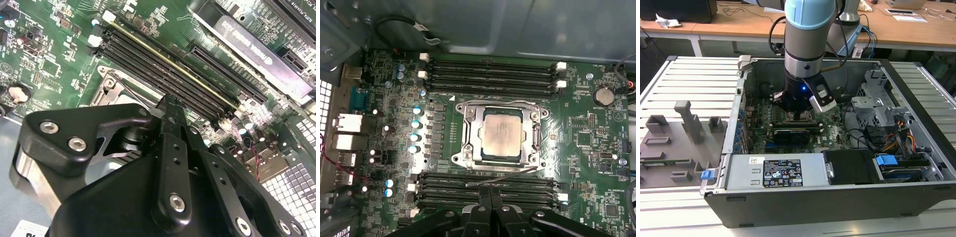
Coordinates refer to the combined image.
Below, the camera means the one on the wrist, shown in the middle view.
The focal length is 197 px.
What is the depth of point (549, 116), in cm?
21.7
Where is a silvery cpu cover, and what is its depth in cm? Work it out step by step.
Pixel: (474, 129)
Opposite edges: (462, 134), (539, 136)
Apparent size = sqrt((539 - 462)**2 + (136 - 134)**2) = 77 px
Physical size ~ 8.2 cm
Depth = focal length * physical size / apparent size = 197 * 8.2 / 77 = 21.0 cm
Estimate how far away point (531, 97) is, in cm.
21.9
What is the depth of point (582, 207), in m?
0.205
